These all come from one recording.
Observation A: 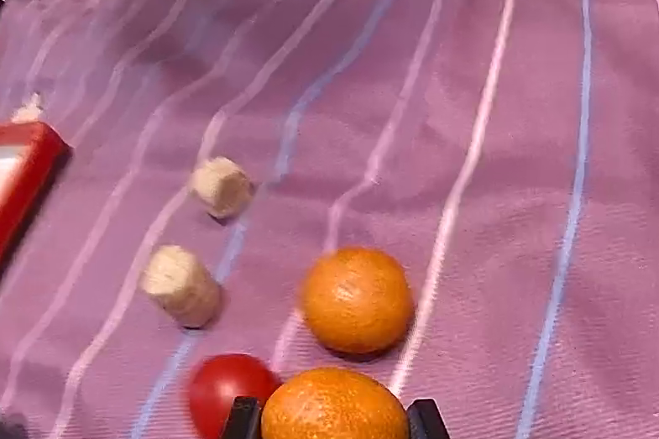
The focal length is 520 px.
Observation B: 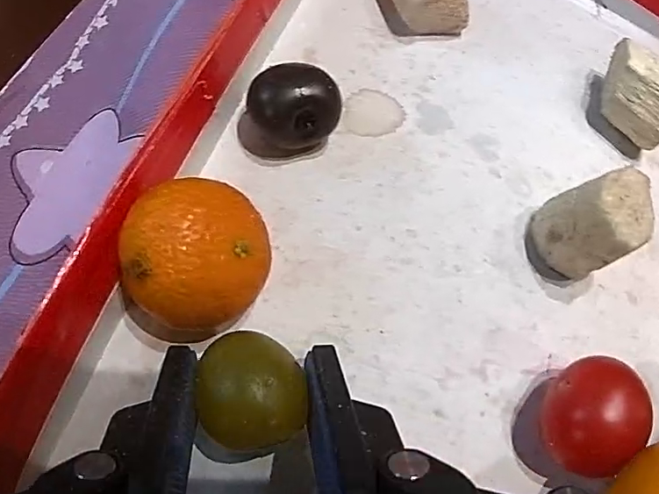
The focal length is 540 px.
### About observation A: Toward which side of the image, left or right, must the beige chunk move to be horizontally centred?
right

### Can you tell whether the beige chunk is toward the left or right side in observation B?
right

